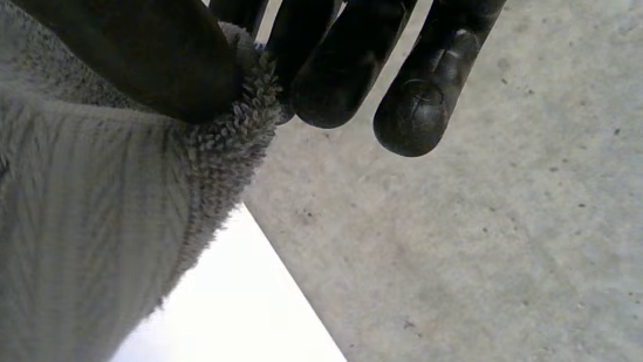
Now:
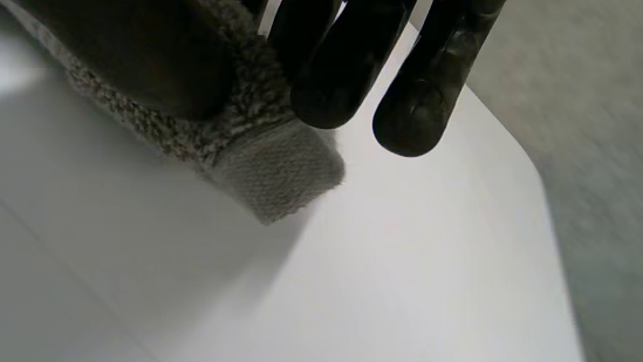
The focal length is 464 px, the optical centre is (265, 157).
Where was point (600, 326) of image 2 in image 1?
out of view
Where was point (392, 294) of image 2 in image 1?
out of view
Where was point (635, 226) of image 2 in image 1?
out of view
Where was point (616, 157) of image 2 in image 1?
out of view
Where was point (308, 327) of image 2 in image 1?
out of view
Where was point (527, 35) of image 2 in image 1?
out of view
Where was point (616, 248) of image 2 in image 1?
out of view
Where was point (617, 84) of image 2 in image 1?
out of view
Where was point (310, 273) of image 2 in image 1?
out of view
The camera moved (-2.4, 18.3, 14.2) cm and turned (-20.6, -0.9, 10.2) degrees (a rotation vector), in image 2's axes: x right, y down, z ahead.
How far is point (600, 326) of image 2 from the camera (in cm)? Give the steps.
In image 1: out of view, so can't triangulate
Depth by eye ≈ 64.2 cm
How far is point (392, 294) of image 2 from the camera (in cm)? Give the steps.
In image 1: out of view, so can't triangulate
Depth by eye ≈ 22.5 cm
